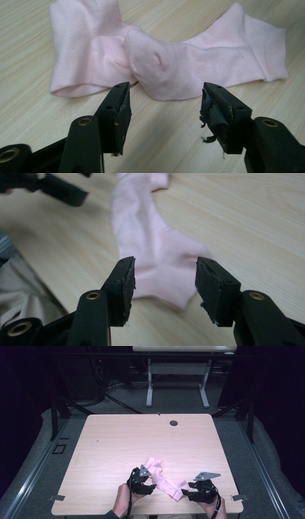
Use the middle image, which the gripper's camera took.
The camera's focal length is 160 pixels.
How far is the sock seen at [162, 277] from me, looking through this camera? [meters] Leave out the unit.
0.166
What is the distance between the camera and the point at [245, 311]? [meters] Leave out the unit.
0.061
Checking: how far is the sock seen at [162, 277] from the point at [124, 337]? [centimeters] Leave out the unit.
6.8
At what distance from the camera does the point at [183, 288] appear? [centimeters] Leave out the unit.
15.8
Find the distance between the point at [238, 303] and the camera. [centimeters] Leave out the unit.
6.9
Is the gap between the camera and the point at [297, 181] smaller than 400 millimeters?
yes
